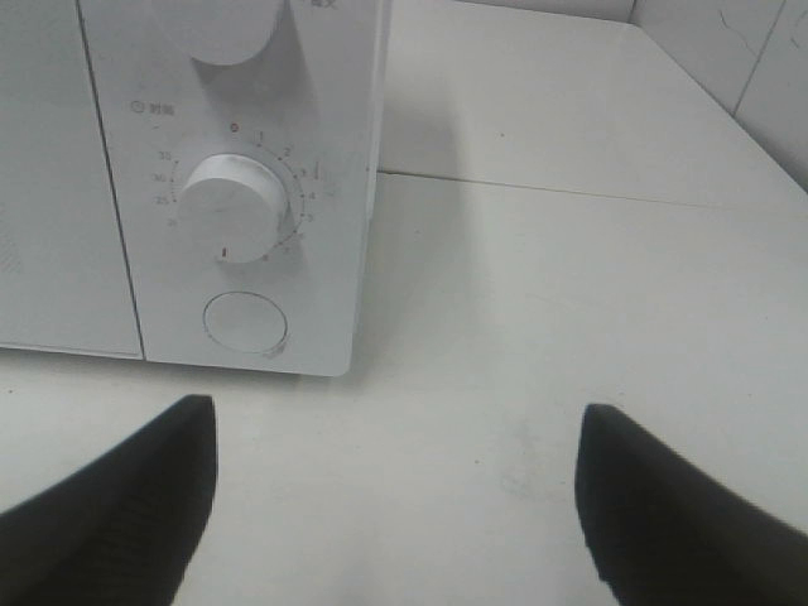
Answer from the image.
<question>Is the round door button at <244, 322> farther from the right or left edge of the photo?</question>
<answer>right</answer>
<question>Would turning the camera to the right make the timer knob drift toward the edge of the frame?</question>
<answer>yes</answer>
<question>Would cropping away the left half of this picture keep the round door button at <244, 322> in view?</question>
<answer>no</answer>
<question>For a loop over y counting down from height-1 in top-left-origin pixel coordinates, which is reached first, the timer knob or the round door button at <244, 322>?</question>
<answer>the round door button</answer>
